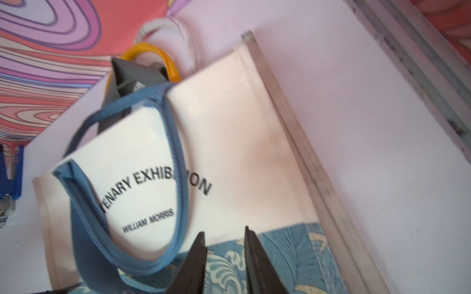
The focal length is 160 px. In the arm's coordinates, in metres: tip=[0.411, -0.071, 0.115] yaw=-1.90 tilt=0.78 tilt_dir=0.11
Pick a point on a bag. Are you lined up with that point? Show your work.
Bag: at (242, 178)
Spot straight below the gripper: (255, 221)
Gap right in the image ≈ -0.009 m
Gap up in the image ≈ 0.037 m
Image right, in the arm's axes = (cos(yaw), sin(yaw)) = (cos(-1.90), sin(-1.90)) = (-0.323, -0.946)
Image up, in the arm's axes = (-sin(yaw), cos(yaw)) = (0.946, -0.323)
Move = gap right × image right + gap up × image up = -0.009 × (-0.323, -0.946) + 0.037 × (0.946, -0.323) = (0.038, -0.003) m
New position = tip + move = (0.411, -0.071) + (0.038, -0.003) = (0.449, -0.074) m
Length of the move = √(0.038² + (-0.003)²) = 0.038 m
Lined up (within 0.02 m)? 0.038 ≥ 0.02, so no
